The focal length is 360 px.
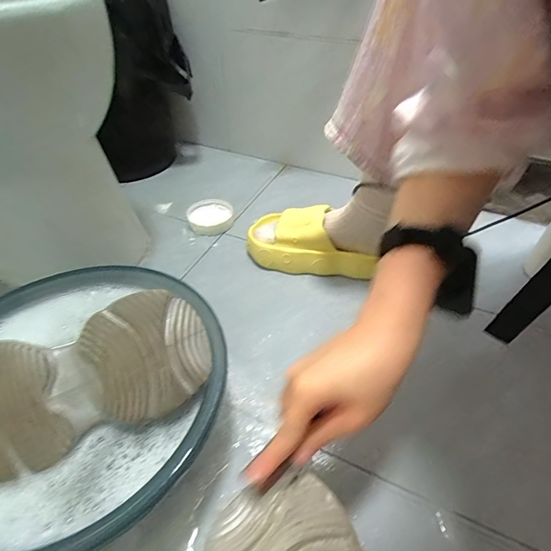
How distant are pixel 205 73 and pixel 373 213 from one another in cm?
56.4

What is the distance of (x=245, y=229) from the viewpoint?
718mm

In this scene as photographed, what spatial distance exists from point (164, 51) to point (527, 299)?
0.830 m

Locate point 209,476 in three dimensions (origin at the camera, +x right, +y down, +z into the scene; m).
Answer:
(-0.072, 0.220, 0.393)

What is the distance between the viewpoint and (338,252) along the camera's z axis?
0.589m

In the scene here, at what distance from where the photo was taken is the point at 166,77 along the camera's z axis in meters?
0.843

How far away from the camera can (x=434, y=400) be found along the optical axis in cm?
44.6

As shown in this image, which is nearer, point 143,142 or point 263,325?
point 263,325

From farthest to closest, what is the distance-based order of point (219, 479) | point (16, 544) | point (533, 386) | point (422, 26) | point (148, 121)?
point (148, 121)
point (533, 386)
point (219, 479)
point (422, 26)
point (16, 544)

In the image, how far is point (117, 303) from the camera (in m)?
0.342

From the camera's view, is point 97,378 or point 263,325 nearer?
point 97,378

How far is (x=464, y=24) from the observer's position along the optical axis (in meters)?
0.214

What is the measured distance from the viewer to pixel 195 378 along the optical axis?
0.351 meters

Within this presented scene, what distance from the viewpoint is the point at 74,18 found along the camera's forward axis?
397 mm

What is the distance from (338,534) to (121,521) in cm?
16.5

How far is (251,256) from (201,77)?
483 millimetres

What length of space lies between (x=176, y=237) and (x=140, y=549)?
49.3cm

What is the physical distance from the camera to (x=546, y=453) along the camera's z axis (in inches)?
16.41

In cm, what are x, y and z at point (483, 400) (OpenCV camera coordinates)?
(26.1, 15.8, 45.2)

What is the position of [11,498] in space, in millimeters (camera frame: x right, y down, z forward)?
(-218, 184, 296)

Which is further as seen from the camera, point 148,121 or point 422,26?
point 148,121

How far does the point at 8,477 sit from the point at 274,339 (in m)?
0.327

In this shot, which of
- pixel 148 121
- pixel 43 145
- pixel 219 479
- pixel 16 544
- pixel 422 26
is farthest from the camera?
pixel 148 121
